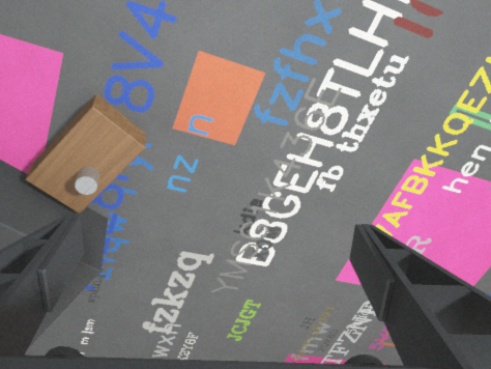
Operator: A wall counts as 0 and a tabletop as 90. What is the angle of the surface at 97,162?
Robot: About 89 degrees.
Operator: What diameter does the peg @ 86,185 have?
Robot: About 13 millimeters.
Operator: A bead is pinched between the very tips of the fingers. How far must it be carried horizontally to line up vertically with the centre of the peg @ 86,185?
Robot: About 83 millimeters.
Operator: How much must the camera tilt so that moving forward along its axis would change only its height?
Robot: About 35 degrees.
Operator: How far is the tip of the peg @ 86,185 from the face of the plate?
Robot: About 12 millimeters.
